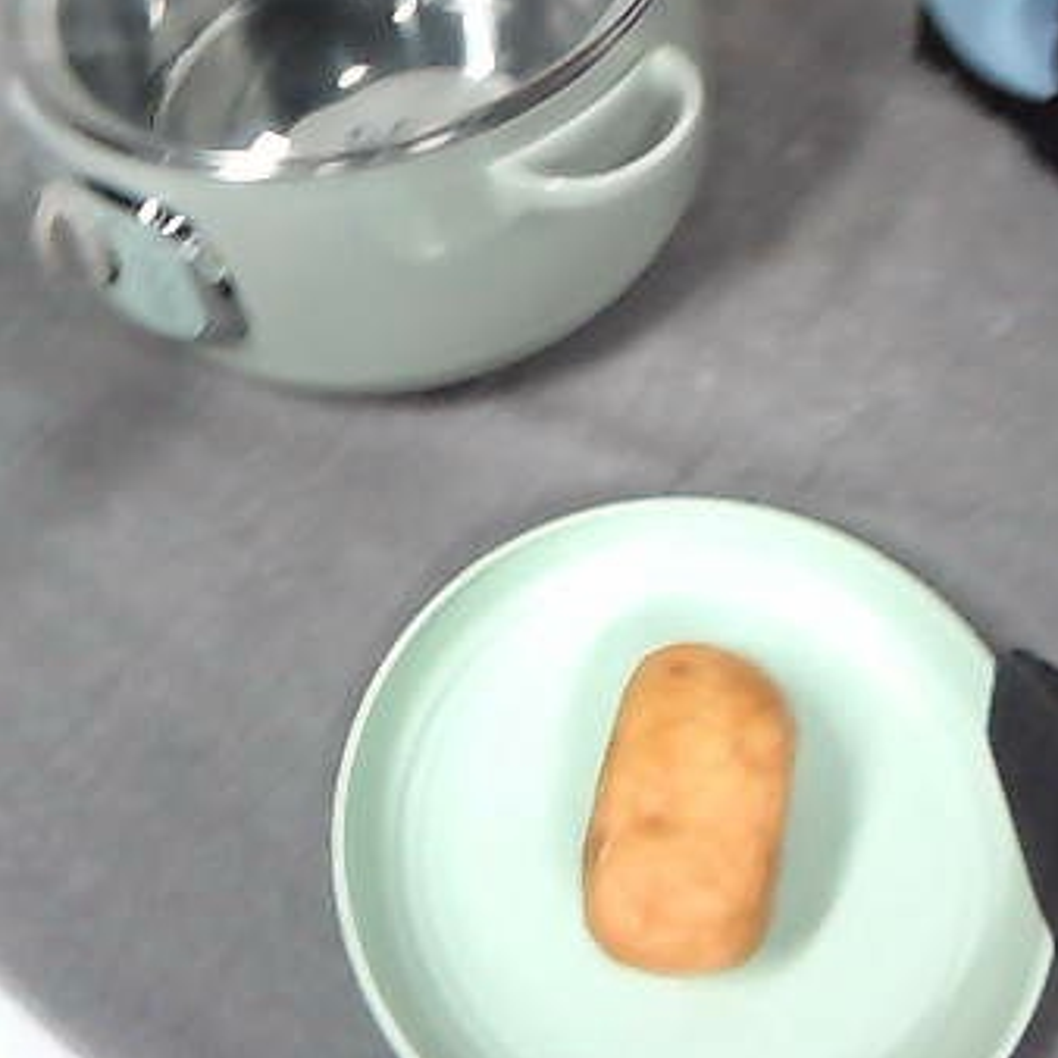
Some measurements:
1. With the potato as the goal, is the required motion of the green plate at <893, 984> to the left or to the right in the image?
Left.
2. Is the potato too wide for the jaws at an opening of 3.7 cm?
Yes.
